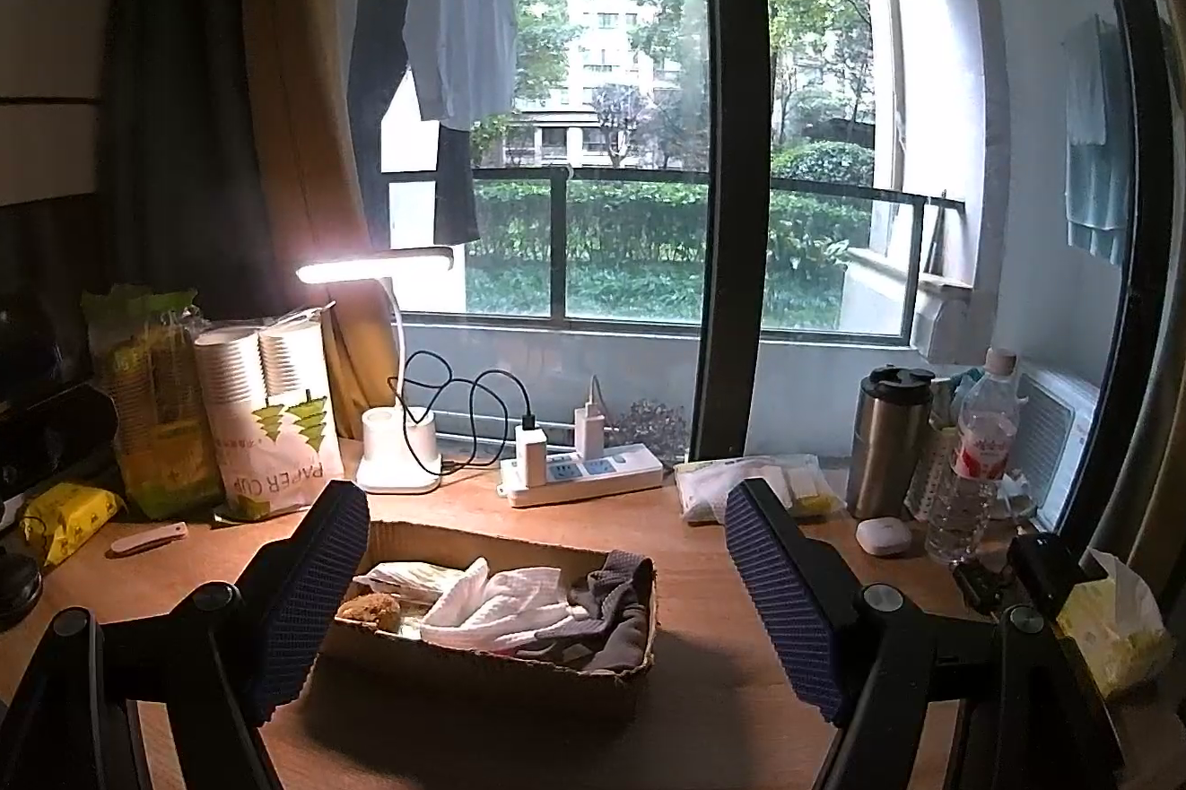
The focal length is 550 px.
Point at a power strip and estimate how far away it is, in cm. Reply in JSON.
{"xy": [626, 466], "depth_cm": 64.6}
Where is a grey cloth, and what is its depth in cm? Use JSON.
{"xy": [611, 640], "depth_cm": 33.7}
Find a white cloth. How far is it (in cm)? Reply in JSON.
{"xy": [482, 612], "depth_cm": 36.5}
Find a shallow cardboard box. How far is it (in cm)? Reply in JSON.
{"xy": [472, 672], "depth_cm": 31.7}
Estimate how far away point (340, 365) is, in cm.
68.7
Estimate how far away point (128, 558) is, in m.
0.42
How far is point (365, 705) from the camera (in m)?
0.32
